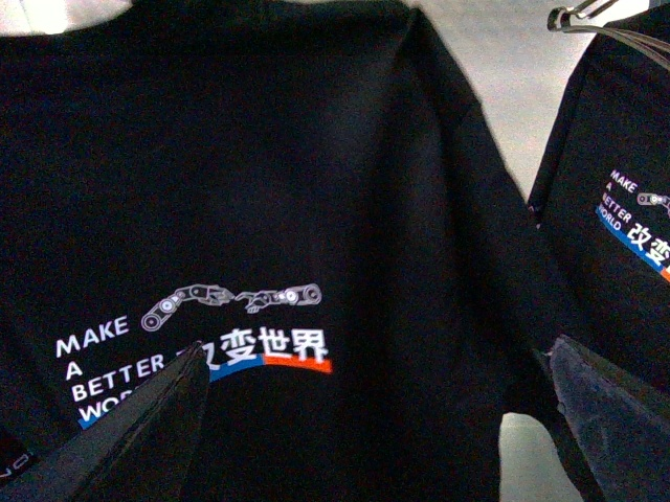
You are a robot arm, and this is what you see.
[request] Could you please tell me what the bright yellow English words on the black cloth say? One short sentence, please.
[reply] The English words are white rather than yellow, and they read "MAKE A BETTER WORLD".
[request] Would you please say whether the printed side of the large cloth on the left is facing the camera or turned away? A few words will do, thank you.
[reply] Facing the camera.
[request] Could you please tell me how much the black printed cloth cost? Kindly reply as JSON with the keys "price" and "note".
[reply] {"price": null, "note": "The price of the black printed cloth can't be told from the photo."}
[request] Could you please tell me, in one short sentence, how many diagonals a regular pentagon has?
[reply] A regular pentagon has five diagonals.
[request] Between point column 223, row 282 and point column 332, row 32, which is further from where the shot was taken?
[reply] point column 223, row 282
